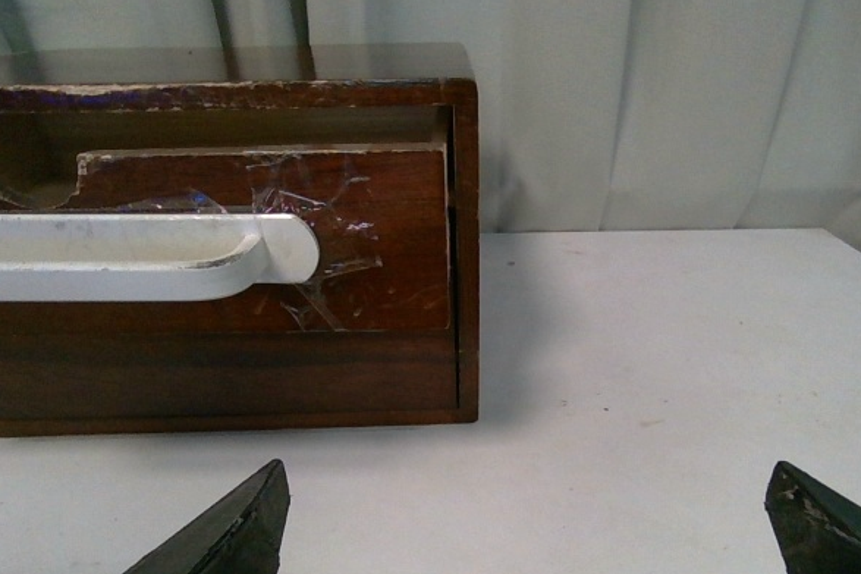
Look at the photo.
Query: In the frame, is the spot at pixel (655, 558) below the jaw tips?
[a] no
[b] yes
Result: b
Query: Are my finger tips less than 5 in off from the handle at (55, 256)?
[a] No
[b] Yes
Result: a
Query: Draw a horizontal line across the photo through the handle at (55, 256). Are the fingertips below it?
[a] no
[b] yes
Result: b
